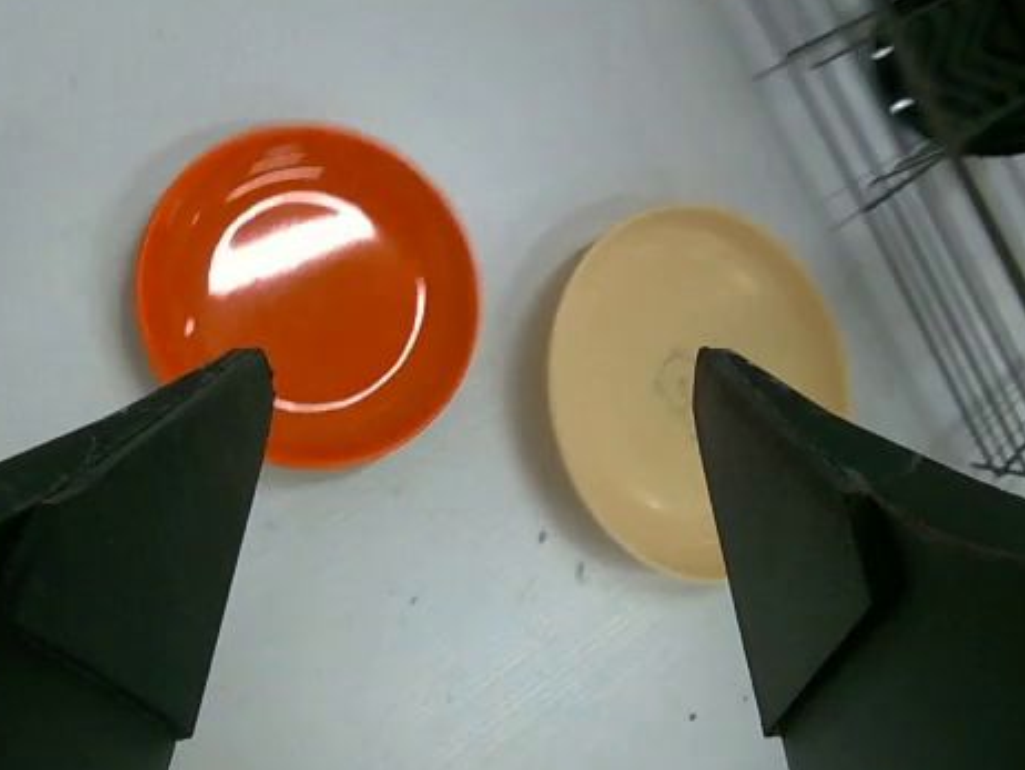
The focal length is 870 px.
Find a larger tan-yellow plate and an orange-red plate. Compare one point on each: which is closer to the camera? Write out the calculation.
Larger tan-yellow plate: at (633, 371), depth ≈ 46.1 cm
Orange-red plate: at (307, 291), depth ≈ 38.9 cm
Comparison: 38.9 < 46.1
Closer to the camera: orange-red plate
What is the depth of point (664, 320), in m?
0.48
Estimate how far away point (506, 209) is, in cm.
45.2
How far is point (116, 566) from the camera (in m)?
0.09
